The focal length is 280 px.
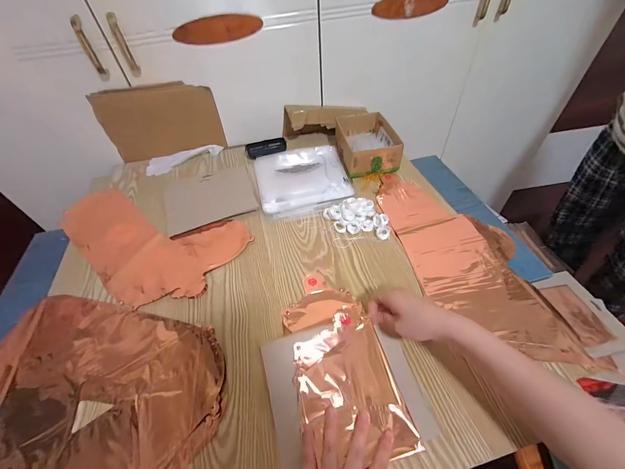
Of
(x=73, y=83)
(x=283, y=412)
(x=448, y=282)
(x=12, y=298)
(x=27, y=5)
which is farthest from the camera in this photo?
(x=73, y=83)

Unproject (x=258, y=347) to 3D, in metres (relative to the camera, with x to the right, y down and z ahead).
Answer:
(-0.082, 0.171, 0.421)

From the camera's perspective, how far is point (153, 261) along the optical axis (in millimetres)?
539

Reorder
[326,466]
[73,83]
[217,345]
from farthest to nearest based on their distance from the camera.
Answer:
[73,83] > [217,345] > [326,466]

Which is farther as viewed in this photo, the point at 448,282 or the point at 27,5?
the point at 27,5

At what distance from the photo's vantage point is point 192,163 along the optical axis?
2.493 ft

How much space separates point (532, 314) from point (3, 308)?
939 mm

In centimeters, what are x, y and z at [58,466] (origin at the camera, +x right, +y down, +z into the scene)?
(-30.5, 27.8, 33.4)

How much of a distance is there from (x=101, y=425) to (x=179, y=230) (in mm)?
345

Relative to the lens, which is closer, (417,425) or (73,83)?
(417,425)

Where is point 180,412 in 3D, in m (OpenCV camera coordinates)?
(-0.174, 0.234, 0.366)

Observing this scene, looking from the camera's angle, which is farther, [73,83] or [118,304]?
[73,83]

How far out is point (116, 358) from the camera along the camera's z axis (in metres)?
0.42

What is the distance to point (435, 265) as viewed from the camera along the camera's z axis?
0.49 metres

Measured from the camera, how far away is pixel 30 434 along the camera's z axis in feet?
1.18

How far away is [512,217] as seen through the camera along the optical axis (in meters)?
1.30

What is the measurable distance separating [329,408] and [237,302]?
21.9cm

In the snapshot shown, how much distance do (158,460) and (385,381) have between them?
0.963 ft

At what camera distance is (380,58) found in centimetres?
90.1

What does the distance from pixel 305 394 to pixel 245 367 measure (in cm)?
9.6

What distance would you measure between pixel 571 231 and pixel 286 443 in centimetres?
121.9

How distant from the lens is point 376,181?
66.7 cm

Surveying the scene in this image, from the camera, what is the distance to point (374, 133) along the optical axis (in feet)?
2.50
